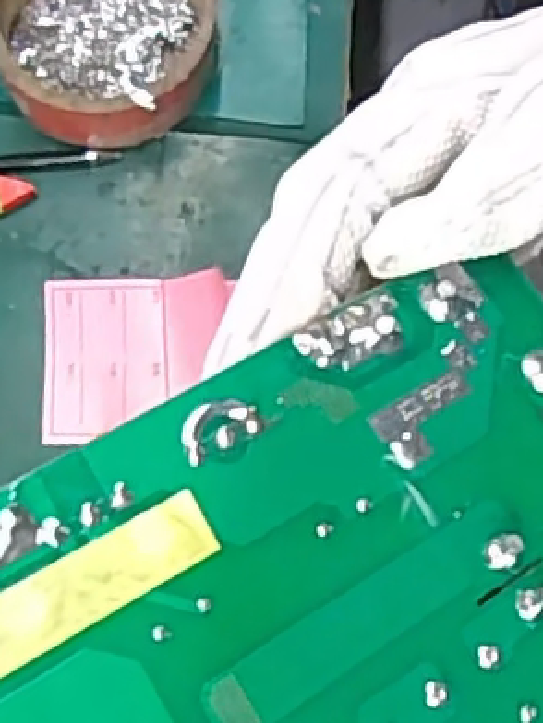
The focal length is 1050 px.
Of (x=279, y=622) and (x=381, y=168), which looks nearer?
(x=279, y=622)

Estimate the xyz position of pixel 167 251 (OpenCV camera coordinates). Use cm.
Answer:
(-5.7, -6.1, 57.3)

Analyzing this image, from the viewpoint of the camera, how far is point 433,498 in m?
0.169

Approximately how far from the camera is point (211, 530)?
15.9 cm

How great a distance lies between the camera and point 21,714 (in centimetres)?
14.4

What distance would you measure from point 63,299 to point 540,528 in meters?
0.415

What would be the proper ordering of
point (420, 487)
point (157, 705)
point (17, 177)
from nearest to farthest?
1. point (157, 705)
2. point (420, 487)
3. point (17, 177)

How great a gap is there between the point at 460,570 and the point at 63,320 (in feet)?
1.366

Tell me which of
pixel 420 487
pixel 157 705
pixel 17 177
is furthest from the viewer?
pixel 17 177

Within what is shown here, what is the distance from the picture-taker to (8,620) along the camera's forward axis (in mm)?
148

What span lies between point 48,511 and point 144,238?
1.408ft

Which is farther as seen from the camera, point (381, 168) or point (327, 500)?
point (381, 168)

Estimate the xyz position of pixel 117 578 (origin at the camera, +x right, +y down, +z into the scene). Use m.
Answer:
(-0.022, 0.031, 0.154)

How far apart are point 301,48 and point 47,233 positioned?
180 mm

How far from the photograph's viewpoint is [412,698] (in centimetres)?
15.7

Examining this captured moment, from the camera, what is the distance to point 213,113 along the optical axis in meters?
0.584

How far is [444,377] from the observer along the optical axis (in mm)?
177

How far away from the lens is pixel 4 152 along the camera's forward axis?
577 millimetres

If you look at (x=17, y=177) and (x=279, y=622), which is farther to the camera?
(x=17, y=177)

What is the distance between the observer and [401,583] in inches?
6.40

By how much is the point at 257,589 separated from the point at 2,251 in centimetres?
44.3

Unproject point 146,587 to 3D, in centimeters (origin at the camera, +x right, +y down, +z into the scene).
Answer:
(-1.8, 3.2, 15.4)

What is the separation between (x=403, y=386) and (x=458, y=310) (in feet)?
0.059
